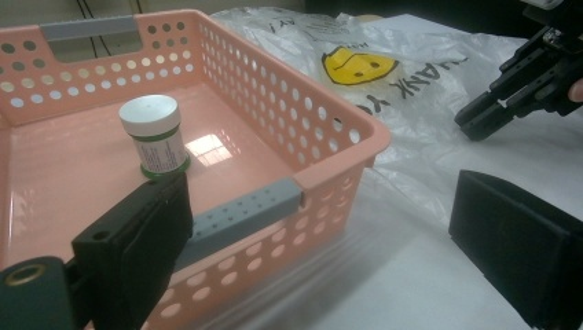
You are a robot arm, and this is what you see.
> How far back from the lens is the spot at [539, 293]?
2.5 in
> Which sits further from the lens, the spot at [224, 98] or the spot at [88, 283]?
the spot at [224, 98]
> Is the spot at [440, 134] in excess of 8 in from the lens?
yes
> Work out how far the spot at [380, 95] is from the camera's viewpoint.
13.1 in
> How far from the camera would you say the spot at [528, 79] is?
10.8 in
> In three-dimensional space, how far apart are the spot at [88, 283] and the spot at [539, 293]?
3.7 in
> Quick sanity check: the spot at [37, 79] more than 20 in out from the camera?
no
